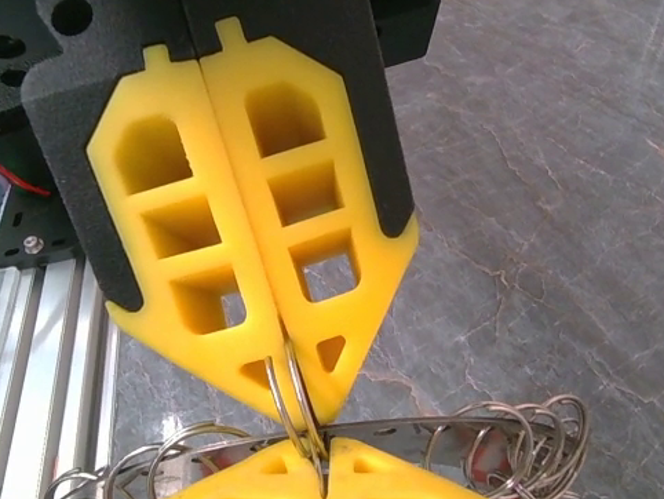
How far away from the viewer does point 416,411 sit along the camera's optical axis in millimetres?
284

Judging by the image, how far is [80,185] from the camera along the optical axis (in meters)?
0.08

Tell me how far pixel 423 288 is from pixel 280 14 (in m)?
0.27

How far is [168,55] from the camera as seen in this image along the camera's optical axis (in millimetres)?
80

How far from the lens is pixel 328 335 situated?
89mm

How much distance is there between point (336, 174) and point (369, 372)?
0.23 metres

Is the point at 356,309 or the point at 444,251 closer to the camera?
the point at 356,309

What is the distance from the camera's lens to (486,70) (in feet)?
1.55

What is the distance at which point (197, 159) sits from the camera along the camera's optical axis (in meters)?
0.08

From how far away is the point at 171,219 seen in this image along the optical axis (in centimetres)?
8.6

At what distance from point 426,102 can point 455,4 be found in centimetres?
16.9

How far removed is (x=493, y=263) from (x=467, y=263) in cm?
1.6

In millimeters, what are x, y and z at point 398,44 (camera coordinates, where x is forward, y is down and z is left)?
(133, -50, -16)

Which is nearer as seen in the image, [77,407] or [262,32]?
[262,32]

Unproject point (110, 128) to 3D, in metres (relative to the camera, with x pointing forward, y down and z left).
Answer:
(0.081, -0.018, 0.033)

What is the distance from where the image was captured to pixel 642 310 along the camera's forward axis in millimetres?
305

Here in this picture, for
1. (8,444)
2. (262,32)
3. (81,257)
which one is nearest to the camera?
(262,32)

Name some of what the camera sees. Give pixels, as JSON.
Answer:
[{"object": "keyring", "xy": [430, 447]}]
